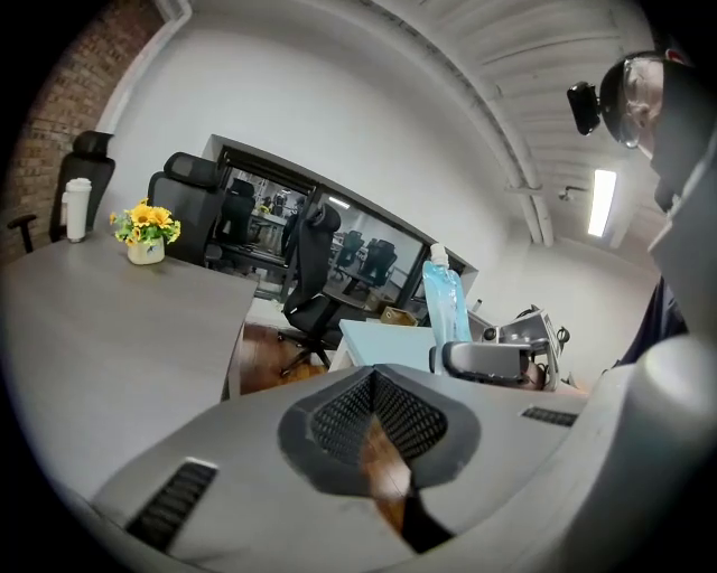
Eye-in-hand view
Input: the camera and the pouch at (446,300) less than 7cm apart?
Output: Nope.
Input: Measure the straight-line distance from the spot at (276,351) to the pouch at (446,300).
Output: ~139.5cm.
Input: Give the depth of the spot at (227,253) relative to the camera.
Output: ~125.5cm.
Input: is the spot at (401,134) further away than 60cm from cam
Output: Yep.
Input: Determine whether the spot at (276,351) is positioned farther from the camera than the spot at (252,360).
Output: Yep.
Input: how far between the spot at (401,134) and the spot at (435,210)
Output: ~86.3cm.
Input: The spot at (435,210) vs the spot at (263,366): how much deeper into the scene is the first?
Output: ~77.9cm.
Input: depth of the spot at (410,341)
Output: ~63.5cm.
